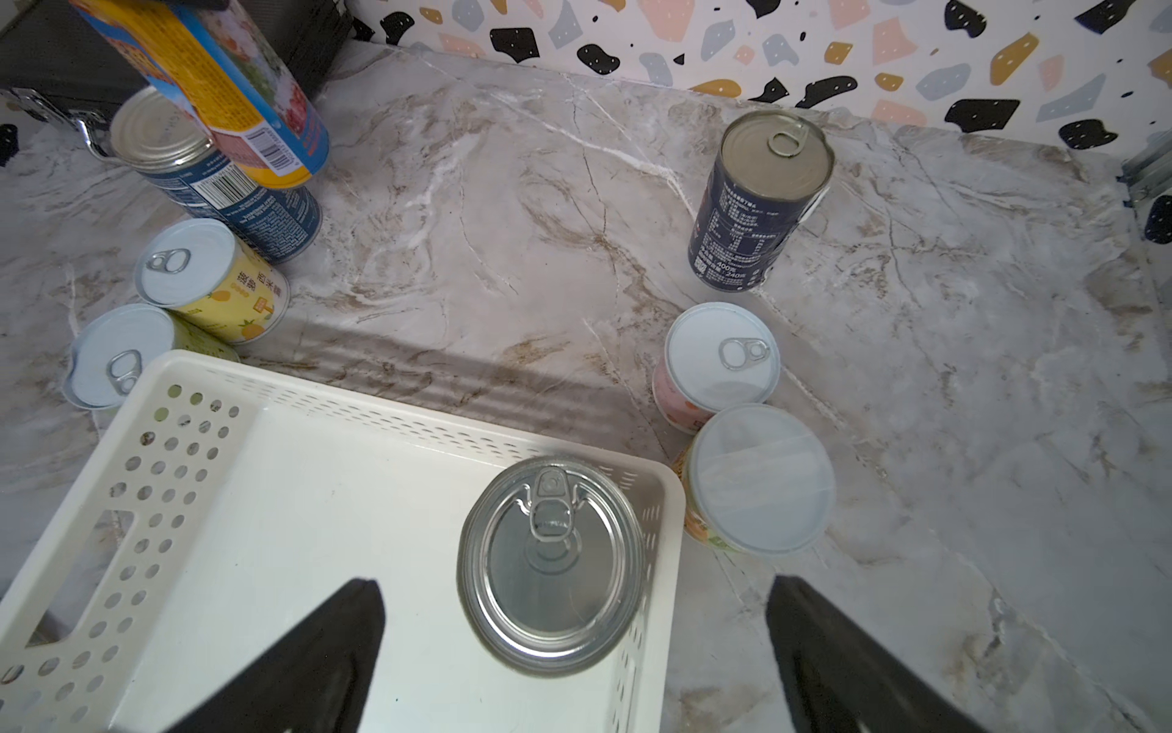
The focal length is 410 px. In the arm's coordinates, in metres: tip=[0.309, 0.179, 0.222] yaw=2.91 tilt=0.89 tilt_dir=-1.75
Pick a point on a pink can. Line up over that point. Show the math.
Pink can: pixel (718, 370)
Going straight down, the gripper lands at: (593, 583)
Error right in the image ≈ 0.082 m
Error up in the image ≈ 0.116 m
Image right, in the arm's axes = (cos(yaw), sin(yaw)) = (cos(2.91), sin(2.91)) = (-0.973, 0.230)
Image up, in the arm's axes = (-sin(yaw), cos(yaw)) = (-0.230, -0.973)
Move = error right * image right + error up * image up = 0.082 * (-0.973, 0.230) + 0.116 * (-0.230, -0.973) = (-0.106, -0.094) m
Target = tip + move = (0.309, 0.179) + (-0.106, -0.094) = (0.203, 0.085) m
Length of the move = sqrt((-0.106)^2 + (-0.094)^2) = 0.142 m
Lined up already (within 0.02 m)? 0.142 >= 0.02, so no
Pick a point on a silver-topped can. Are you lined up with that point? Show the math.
Silver-topped can: pixel (551, 571)
Going straight down, the gripper lands at: (593, 583)
Error right in the image ≈ -0.019 m
Error up in the image ≈ 0.005 m
Image right, in the arm's axes = (cos(yaw), sin(yaw)) = (cos(2.91), sin(2.91)) = (-0.973, 0.230)
Image up, in the arm's axes = (-sin(yaw), cos(yaw)) = (-0.230, -0.973)
Move = error right * image right + error up * image up = -0.019 * (-0.973, 0.230) + 0.005 * (-0.230, -0.973) = (0.017, -0.009) m
Target = tip + move = (0.309, 0.179) + (0.017, -0.009) = (0.326, 0.170) m
Length of the move = sqrt(0.017^2 + (-0.009)^2) = 0.019 m
Lined up (within 0.02 m)? 0.019 < 0.02, so yes
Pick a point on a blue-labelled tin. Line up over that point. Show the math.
Blue-labelled tin: pixel (775, 156)
Going straight down, the gripper lands at: (593, 583)
Error right in the image ≈ 0.124 m
Error up in the image ≈ 0.238 m
Image right, in the arm's axes = (cos(yaw), sin(yaw)) = (cos(2.91), sin(2.91)) = (-0.973, 0.230)
Image up, in the arm's axes = (-sin(yaw), cos(yaw)) = (-0.230, -0.973)
Move = error right * image right + error up * image up = 0.124 * (-0.973, 0.230) + 0.238 * (-0.230, -0.973) = (-0.175, -0.203) m
Target = tip + move = (0.309, 0.179) + (-0.175, -0.203) = (0.134, -0.024) m
Length of the move = sqrt((-0.175)^2 + (-0.203)^2) = 0.268 m
Lined up already (within 0.02 m)? 0.268 >= 0.02, so no
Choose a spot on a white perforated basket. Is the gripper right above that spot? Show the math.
White perforated basket: pixel (287, 484)
Going straight down, the gripper lands at: (593, 583)
Error right in the image ≈ -0.230 m
Error up in the image ≈ 0.058 m
Image right, in the arm's axes = (cos(yaw), sin(yaw)) = (cos(2.91), sin(2.91)) = (-0.973, 0.230)
Image up, in the arm's axes = (-sin(yaw), cos(yaw)) = (-0.230, -0.973)
Move = error right * image right + error up * image up = -0.230 * (-0.973, 0.230) + 0.058 * (-0.230, -0.973) = (0.210, -0.109) m
Target = tip + move = (0.309, 0.179) + (0.210, -0.109) = (0.519, 0.070) m
Length of the move = sqrt(0.210^2 + (-0.109)^2) = 0.237 m
Lined up (within 0.02 m)? 0.237 >= 0.02, so no
